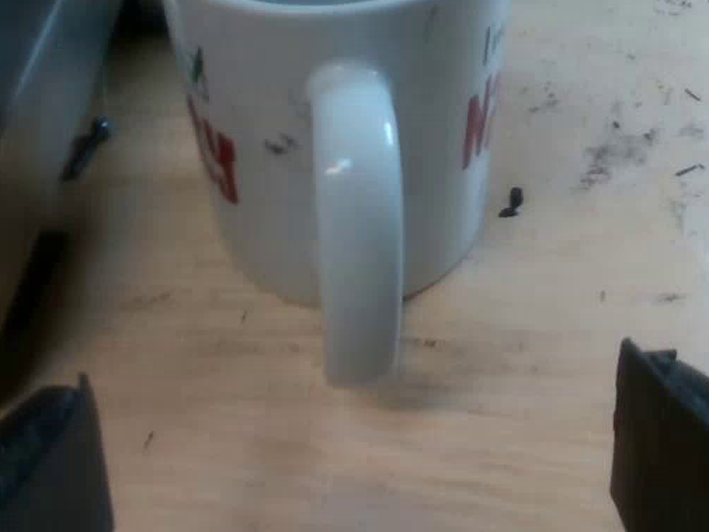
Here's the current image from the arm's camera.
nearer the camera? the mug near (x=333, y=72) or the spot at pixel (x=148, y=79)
the mug near (x=333, y=72)

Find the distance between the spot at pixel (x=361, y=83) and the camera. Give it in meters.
roughly 0.172 meters

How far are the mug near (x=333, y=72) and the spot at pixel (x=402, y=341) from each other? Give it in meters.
roughly 0.084 meters

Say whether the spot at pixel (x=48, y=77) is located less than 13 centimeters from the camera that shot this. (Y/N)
N

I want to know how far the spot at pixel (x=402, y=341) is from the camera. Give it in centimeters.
roughly 23.0 centimeters

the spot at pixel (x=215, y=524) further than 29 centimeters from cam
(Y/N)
N

